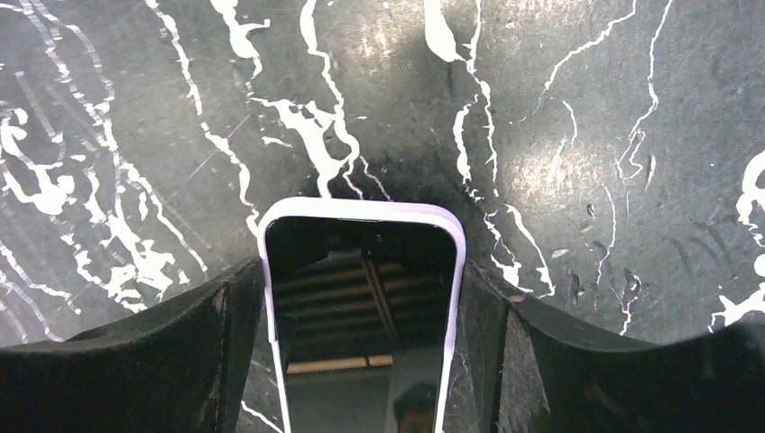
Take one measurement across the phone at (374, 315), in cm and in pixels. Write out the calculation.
Real span ≈ 7.5 cm
Edges: (268, 315), (456, 315)
Span in pixels = 456 - 268 = 188 px
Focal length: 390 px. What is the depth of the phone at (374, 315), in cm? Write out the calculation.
Distance from the camera = focal length · real span / span in pixels = 390 · 7.5 / 188 = 15.6 cm
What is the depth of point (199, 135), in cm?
15.4
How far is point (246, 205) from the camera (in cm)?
16.3
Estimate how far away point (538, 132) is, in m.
0.14
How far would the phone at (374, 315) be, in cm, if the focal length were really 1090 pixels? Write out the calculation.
Distance from the camera = focal length · real span / span in pixels = 1090 · 7.5 / 188 = 43.5 cm
